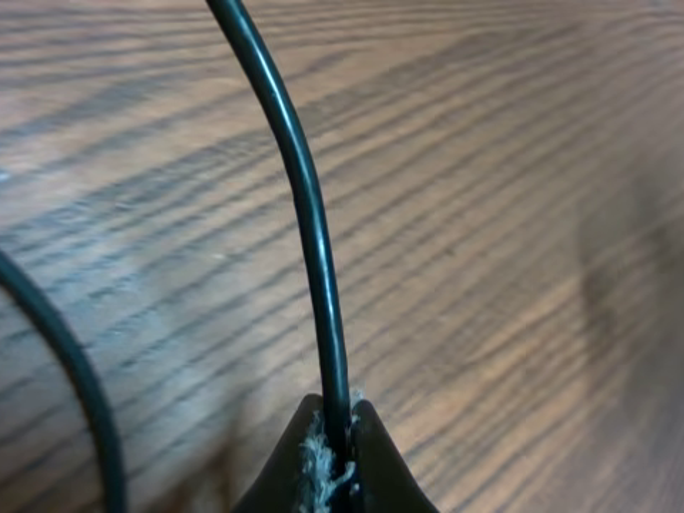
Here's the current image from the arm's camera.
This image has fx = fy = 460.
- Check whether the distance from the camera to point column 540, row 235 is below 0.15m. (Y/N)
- N
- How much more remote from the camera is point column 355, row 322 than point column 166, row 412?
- approx. 0.033m
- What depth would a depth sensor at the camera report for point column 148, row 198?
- approx. 0.121m
